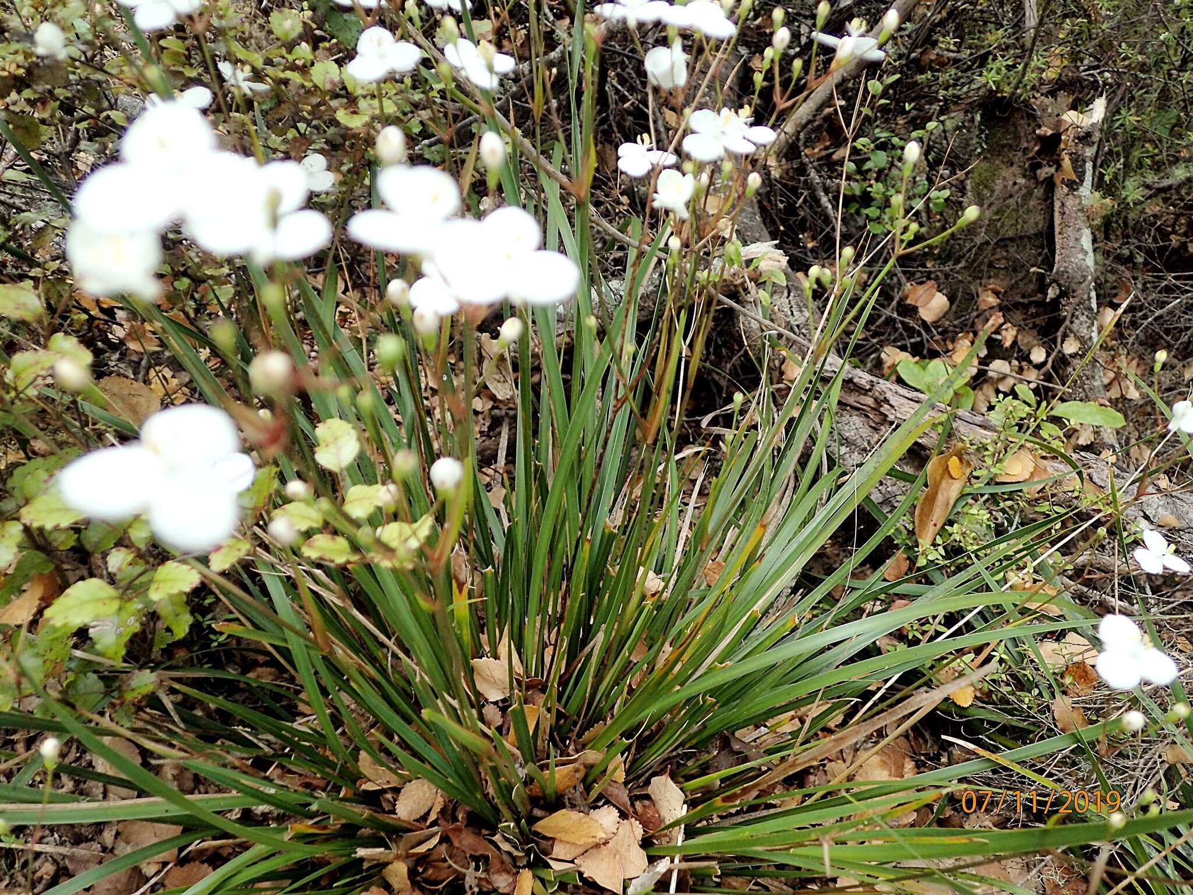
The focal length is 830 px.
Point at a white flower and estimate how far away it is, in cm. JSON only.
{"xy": [167, 479], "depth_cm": 11.8}
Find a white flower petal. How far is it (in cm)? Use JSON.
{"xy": [110, 482], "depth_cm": 11.6}
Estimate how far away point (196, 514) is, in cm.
11.5
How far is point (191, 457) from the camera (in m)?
0.12
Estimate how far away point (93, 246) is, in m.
0.12
